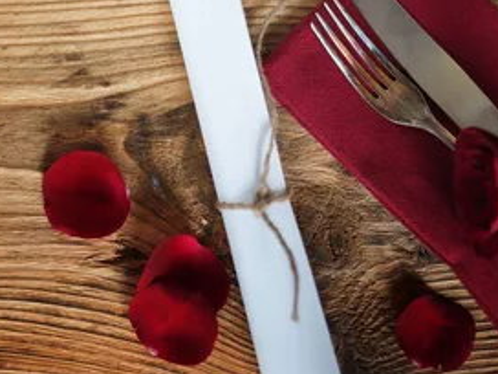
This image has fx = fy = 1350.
Q1. What's the actual width across the knotted twine, in cm?
A1. 3.2

Q2. What's the distance between the silver fork at pixel x=418, y=116 and the knotted twine at pixel x=264, y=189, in cm?
A2. 8.0

